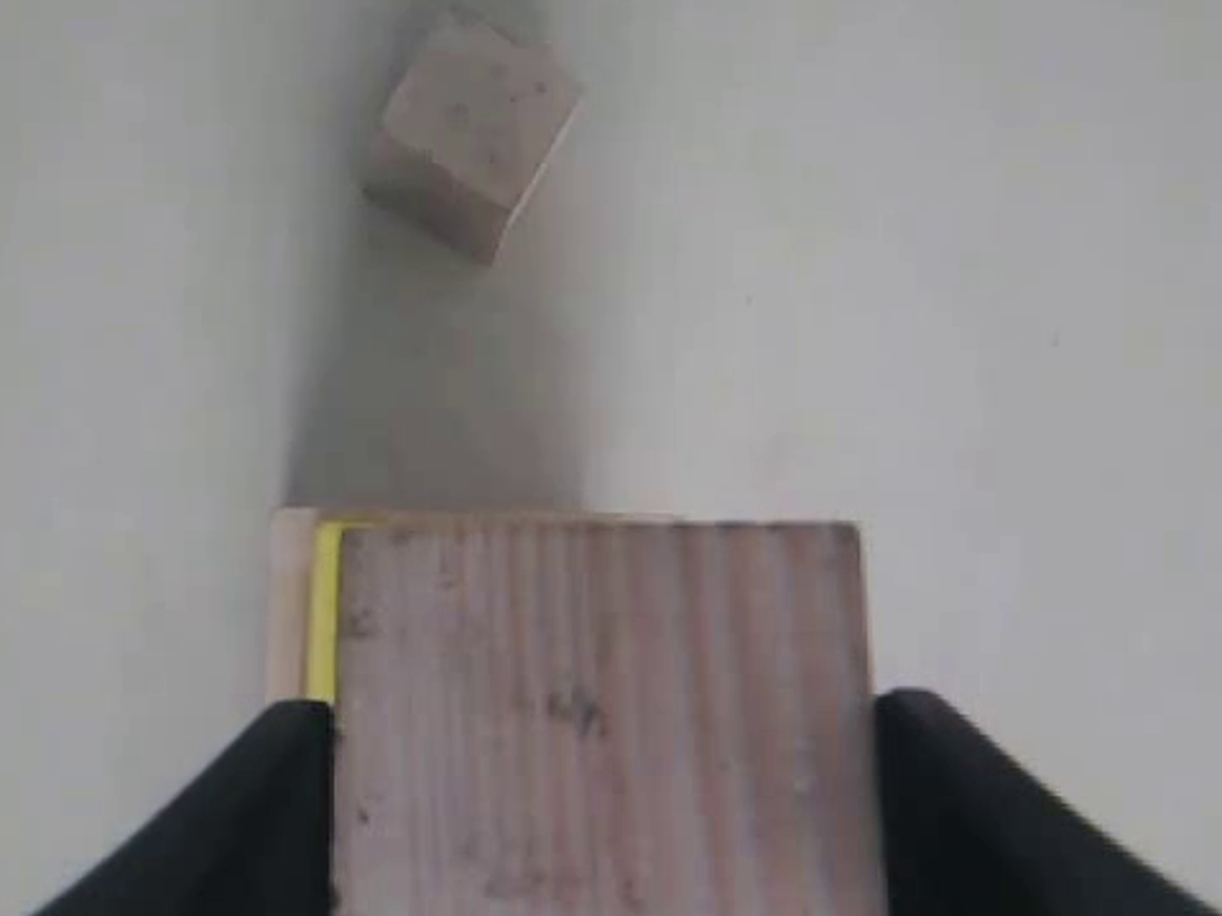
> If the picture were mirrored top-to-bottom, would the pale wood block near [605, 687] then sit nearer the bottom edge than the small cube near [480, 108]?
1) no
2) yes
1
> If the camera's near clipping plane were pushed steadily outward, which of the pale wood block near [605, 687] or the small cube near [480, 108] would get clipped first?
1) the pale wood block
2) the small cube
1
